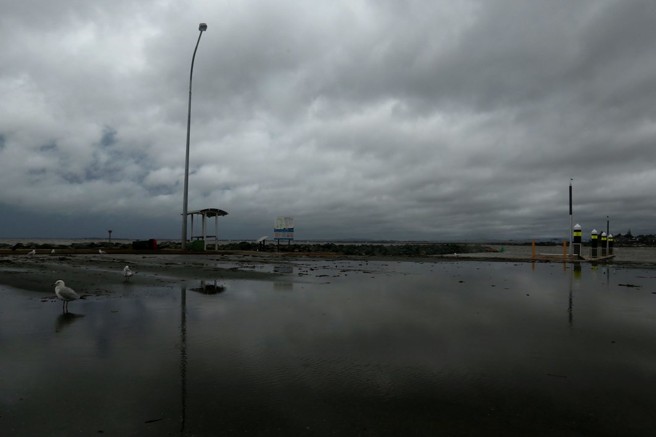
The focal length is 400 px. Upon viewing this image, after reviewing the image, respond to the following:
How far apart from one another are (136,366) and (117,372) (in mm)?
257

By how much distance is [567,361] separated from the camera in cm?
545

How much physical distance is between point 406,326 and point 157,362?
174 inches

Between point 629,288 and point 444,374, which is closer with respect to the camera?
point 444,374

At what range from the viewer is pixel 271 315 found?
26.9 feet

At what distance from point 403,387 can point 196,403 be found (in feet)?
7.28

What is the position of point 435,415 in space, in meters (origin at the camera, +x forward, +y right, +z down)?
(3.74, 1.01, 1.86)

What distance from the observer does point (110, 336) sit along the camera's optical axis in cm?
624

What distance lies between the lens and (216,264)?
20841mm

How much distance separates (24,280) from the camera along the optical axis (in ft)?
41.4

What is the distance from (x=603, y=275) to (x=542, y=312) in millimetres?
11540

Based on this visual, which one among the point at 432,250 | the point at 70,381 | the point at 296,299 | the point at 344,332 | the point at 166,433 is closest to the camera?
the point at 166,433

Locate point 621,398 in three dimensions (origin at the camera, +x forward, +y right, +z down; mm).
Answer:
(4239, 3056, 1885)

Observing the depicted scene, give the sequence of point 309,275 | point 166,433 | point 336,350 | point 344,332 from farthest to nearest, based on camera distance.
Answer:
point 309,275
point 344,332
point 336,350
point 166,433

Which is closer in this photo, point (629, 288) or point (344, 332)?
point (344, 332)

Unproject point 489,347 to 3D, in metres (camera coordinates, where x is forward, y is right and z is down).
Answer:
(6.11, 2.44, 1.97)

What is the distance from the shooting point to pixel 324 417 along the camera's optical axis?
3.66 m

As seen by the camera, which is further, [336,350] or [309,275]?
[309,275]

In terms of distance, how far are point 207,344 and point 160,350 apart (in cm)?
68

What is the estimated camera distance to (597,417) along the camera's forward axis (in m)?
3.77

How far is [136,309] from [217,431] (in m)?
5.95

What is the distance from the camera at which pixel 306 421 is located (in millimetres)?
3570

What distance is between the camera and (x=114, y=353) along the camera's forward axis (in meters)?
5.36
